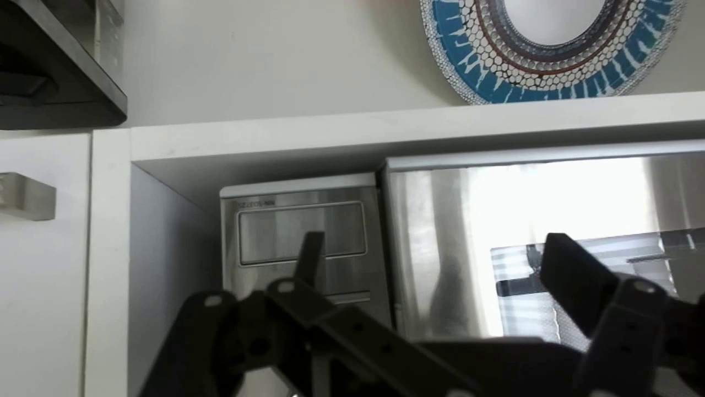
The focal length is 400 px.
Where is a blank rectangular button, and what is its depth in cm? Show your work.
Position in the image: (275, 229)
Edge pixels: (240, 238), (363, 227)
Size in the image = sqrt((363 - 240)^2 + (238 - 227)^2) = 123 px
Actual size ≈ 6.7 cm
Depth = focal length * actual size / size in the image = 400 * 6.7 / 123 = 21.8 cm
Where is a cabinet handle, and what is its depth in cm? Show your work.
Position in the image: (28, 196)
Edge pixels: (26, 218), (28, 178)
Size in the image = sqrt((28 - 26)^2 + (218 - 178)^2) = 40 px
Actual size ≈ 1.9 cm
Depth = focal length * actual size / size in the image = 400 * 1.9 / 40 = 19.0 cm
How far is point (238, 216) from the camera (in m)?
0.22
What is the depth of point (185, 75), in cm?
60.3
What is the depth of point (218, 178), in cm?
25.5
